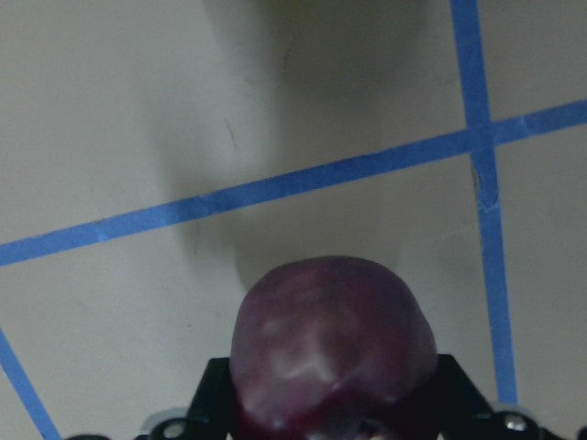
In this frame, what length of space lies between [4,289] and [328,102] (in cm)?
17.6

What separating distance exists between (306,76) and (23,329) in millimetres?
183

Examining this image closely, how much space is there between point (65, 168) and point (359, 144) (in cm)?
12.7

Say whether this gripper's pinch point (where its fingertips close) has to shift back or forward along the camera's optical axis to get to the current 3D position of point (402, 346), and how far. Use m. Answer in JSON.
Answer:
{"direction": "back", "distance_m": 0.029}

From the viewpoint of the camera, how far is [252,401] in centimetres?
12.9

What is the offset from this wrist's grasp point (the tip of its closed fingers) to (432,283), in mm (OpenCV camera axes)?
(53, -28, 44)

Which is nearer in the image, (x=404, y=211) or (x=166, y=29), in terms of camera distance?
(x=166, y=29)

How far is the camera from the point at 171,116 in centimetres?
17.7

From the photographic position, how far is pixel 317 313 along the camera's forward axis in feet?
0.437

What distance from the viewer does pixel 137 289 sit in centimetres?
20.4

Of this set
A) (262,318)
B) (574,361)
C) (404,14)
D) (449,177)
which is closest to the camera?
(262,318)

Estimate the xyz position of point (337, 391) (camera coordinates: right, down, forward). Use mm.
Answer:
(12, 49, 123)

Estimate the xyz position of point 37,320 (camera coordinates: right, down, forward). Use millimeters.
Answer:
(-127, 49, 209)

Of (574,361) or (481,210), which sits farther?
(574,361)

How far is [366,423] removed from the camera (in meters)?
0.124

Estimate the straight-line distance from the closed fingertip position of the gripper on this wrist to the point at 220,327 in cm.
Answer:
7.1

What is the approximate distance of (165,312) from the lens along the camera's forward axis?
208mm

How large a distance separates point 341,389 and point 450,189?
0.106 m

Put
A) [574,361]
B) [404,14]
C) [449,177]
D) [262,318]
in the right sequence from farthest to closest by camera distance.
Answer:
[574,361], [449,177], [404,14], [262,318]

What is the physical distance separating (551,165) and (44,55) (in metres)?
0.217

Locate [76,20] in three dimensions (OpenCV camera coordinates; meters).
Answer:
(-0.085, -0.078, 0.165)

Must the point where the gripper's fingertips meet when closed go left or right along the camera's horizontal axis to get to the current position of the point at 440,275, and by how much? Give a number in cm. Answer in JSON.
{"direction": "right", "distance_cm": 5.7}

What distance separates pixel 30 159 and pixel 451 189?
184mm

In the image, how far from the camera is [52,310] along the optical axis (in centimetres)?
20.7

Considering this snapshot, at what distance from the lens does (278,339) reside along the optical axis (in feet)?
0.438

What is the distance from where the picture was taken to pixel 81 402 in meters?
0.226

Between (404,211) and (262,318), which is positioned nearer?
(262,318)
